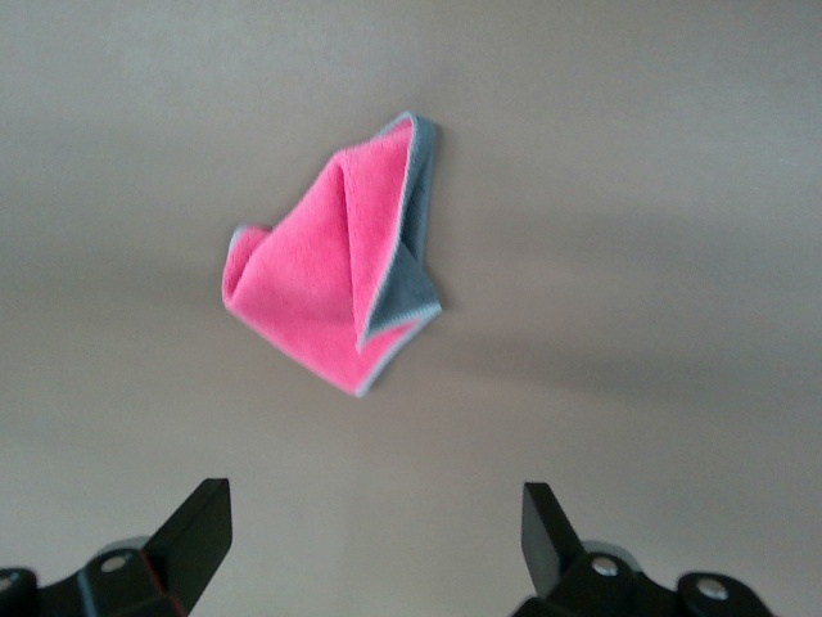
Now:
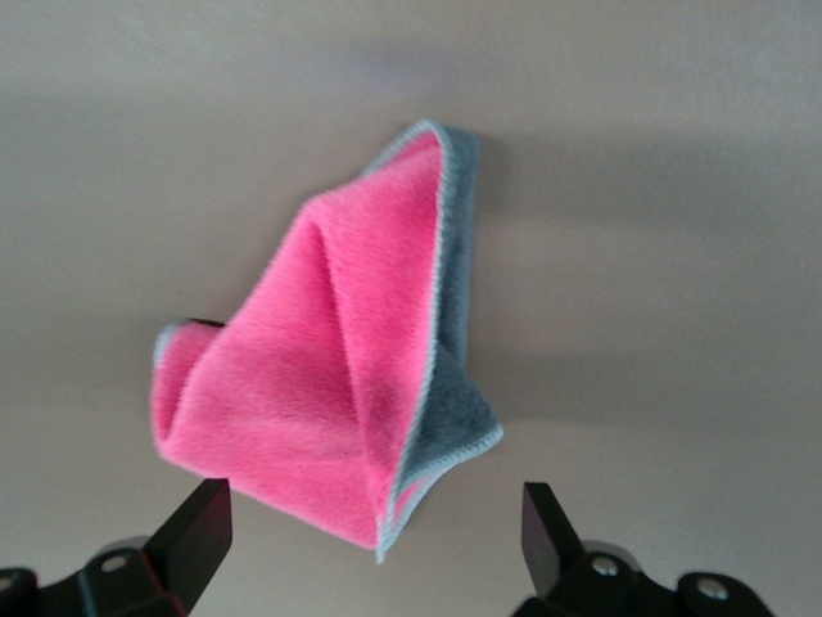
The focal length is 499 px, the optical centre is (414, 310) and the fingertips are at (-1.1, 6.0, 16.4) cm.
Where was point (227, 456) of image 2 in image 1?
[267, 313]
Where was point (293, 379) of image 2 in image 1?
[315, 261]
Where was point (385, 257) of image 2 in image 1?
[377, 188]
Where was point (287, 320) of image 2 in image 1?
[315, 223]
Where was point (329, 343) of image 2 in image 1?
[339, 241]
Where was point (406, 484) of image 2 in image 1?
[377, 331]
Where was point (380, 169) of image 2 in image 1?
[379, 137]
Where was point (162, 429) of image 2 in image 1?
[229, 291]
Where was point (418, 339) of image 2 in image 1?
[391, 237]
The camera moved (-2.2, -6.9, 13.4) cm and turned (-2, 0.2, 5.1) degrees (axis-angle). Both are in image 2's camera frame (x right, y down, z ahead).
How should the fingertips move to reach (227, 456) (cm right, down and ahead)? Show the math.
Same point in image 1: (267, 313)
Lens distortion: small
Without the rotation = (267, 313) rotated by (2, -0.2, -5.1) degrees = (265, 309)
Parallax in y = 309 − 456 = -147 px
Pixels from centre = 309 − 310 = -1 px
Depth = (focal length × move down − pixels from centre × move ahead) ÷ parallax = (499 × (-6.9) − (-1) × 13.4) ÷ (-147) = (-3443.1 − (-13.4)) ÷ (-147) = -3429.7 ÷ (-147) = 23.3 cm
Right of the camera = (x − centre x) × depth ÷ focal length = (227 − 414) × 23.3 ÷ 499 = -8.7 cm
Down from the camera = (y − centre y) × depth ÷ focal length = (456 − 310) × 23.3 ÷ 499 = 6.8 cm
Offset = (right, down, depth) − fingertips = (-8.7, 6.8, 23.3) − (-1.1, 6.0, 16.4) = (-7.6, 0.8, 6.9) cm
Between the fingers? no
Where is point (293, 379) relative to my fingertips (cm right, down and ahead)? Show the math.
Same point in image 1: (315, 261)
Lens distortion: small
Without the rotation = (315, 261) rotated by (2, -0.2, -5.1) degrees = (308, 252)
Parallax in y = 252 − 379 = -127 px
Pixels from centre = 252 − 310 = -58 px
Depth = (focal length × move down − pixels from centre × move ahead) ÷ parallax = (499 × (-6.9) − (-58) × 13.4) ÷ (-127) = (-3443.1 − (-777.2)) ÷ (-127) = -2665.9 ÷ (-127) = 21.0 cm
Right of the camera = (x − centre x) × depth ÷ focal length = (293 − 414) × 21.0 ÷ 499 = -5.1 cm
Down from the camera = (y − centre y) × depth ÷ focal length = (379 − 310) × 21.0 ÷ 499 = 2.9 cm
Offset = (right, down, depth) − fingertips = (-5.1, 2.9, 21.0) − (-1.1, 6.0, 16.4) = (-4.0, -3.1, 4.6) cm
Between the fingers? no
